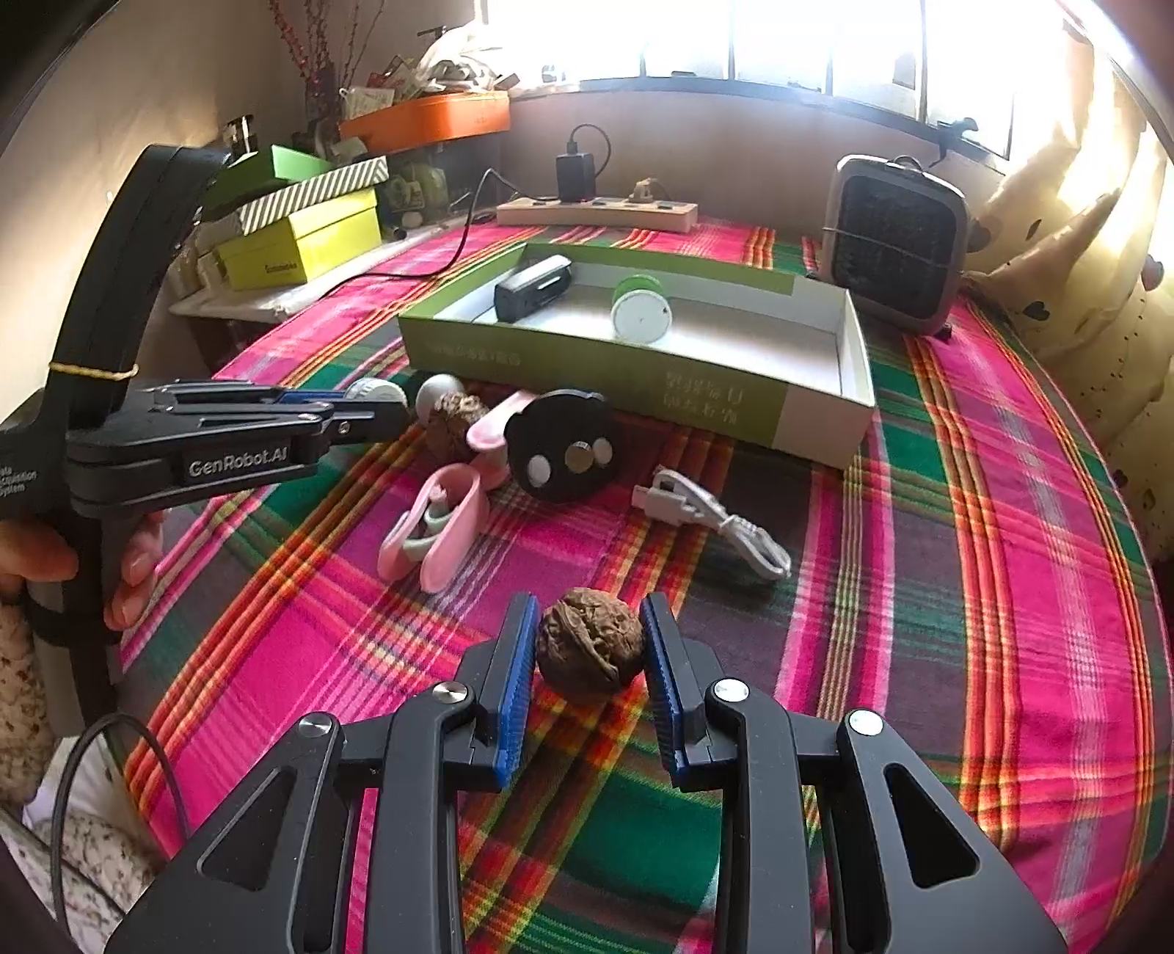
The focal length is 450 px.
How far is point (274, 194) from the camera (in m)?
0.349
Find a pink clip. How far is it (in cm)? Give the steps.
Position in the image: (450, 505)
Edge pixels: (413, 568), (473, 466)
Size in pixels = sqrt((473 - 413)^2 + (568 - 466)^2) = 118 px
Real size ≈ 4.3 cm
Distance = focal length * real size / size in pixels = 450 * 4.3 / 118 = 16.4 cm
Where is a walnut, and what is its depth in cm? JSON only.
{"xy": [588, 637], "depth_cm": 10.4}
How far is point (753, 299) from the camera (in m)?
0.272
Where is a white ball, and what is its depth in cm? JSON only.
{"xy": [438, 385], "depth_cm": 19.4}
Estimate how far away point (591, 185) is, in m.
0.486
